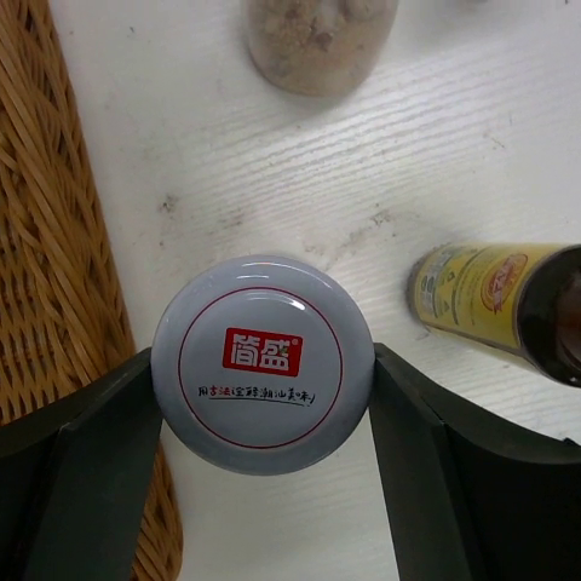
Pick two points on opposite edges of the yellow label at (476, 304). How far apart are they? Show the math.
Physical size ≈ 3.3 cm
Opposite edges: (466, 338), (494, 244)
Size in the image = √((494 − 466)² + (338 − 244)²) = 98 px
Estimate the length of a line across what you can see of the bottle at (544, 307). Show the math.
Physical size ≈ 3.1 cm
Opposite edges: (532, 366), (558, 246)
Size in the image = √((558 − 532)² + (366 − 246)²) = 123 px
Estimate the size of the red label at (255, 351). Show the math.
Physical size ≈ 2.0 cm
Opposite edges: (224, 347), (301, 357)
Size in the image = √((301 − 224)² + (357 − 347)²) = 78 px
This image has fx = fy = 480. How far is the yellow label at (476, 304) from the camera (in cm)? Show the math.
Depth = focal length × physical size ÷ size in the image = 480 × 3.3 ÷ 98 = 16.2 cm
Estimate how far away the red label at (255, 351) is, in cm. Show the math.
Depth = focal length × physical size ÷ size in the image = 480 × 2.0 ÷ 78 = 12.3 cm
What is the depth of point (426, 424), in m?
0.09
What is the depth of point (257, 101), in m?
0.22
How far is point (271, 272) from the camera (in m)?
0.12
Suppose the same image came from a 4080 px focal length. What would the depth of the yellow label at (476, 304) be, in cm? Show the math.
Depth = focal length × physical size ÷ size in the image = 4080 × 3.3 ÷ 98 = 137.4 cm
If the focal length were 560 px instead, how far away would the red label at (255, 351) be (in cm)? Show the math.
Depth = focal length × physical size ÷ size in the image = 560 × 2.0 ÷ 78 = 14.4 cm
